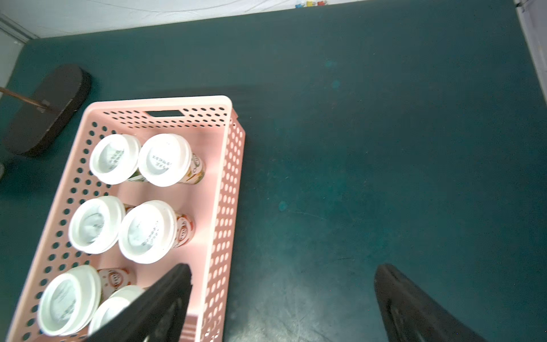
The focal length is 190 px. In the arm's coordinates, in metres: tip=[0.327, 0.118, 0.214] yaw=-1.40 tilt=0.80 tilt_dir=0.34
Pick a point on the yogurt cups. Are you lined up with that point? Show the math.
Yogurt cups: pixel (165, 159)
Going straight down, the gripper lands at: (301, 249)
Offset right in the image ~ -0.187 m
Offset up in the image ~ 0.114 m
Image right, in the arm's axes = (cos(yaw), sin(yaw)) = (cos(-1.40), sin(-1.40)) = (0.170, -0.985)
Image up, in the arm's axes = (-sin(yaw), cos(yaw)) = (0.985, 0.170)
Move = offset right * image right + offset up * image up = -0.187 * (0.170, -0.985) + 0.114 * (0.985, 0.170) = (0.081, 0.204) m
New position = tip + move = (0.327, 0.118) + (0.081, 0.204) = (0.408, 0.322) m
Length of the move = sqrt(0.081**2 + 0.204**2) = 0.219 m
Lined up (within 0.02 m)? 0.219 >= 0.02, so no
